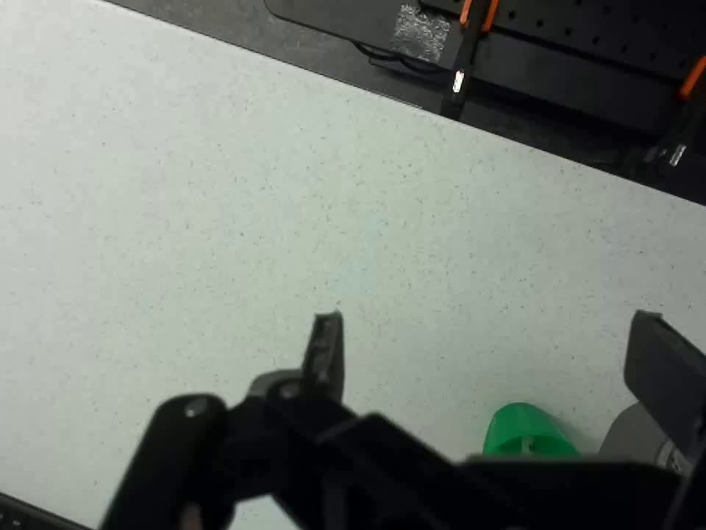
Q: What's the camera depth reading for the point at (134,327)?
A: 0.51 m
Q: The point at (166,439) is it farther from camera than the point at (529,205)? Write 1 for yes and 0 for no.
A: 0
Q: How far is the point at (339,196) from me, looking through this camera?
A: 0.45 m
Q: In this picture, how far from the camera is the point at (245,224)?
A: 0.47 m
